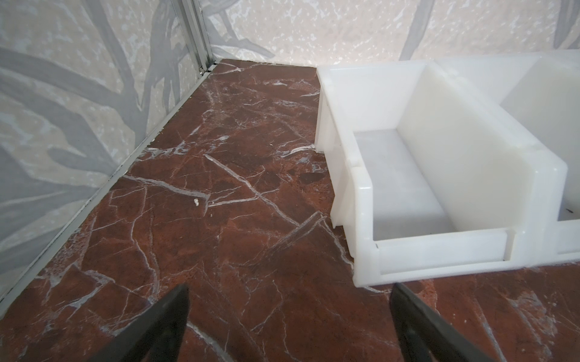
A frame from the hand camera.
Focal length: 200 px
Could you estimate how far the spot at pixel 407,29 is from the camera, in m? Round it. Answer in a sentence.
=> Seen from the camera, the spot at pixel 407,29 lies at a depth of 0.34m.
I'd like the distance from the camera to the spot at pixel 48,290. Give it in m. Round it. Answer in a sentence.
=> As far as I can tell, the spot at pixel 48,290 is 0.16m from the camera.
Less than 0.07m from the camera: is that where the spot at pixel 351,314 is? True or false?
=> False
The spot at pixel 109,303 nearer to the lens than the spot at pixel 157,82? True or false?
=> True
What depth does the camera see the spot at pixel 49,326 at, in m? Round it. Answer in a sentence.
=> The distance from the camera to the spot at pixel 49,326 comes out to 0.15m.
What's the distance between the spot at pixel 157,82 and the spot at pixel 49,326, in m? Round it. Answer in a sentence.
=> The actual distance between the spot at pixel 157,82 and the spot at pixel 49,326 is close to 0.33m.
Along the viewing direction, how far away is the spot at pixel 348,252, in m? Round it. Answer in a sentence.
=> The spot at pixel 348,252 is at a depth of 0.18m.
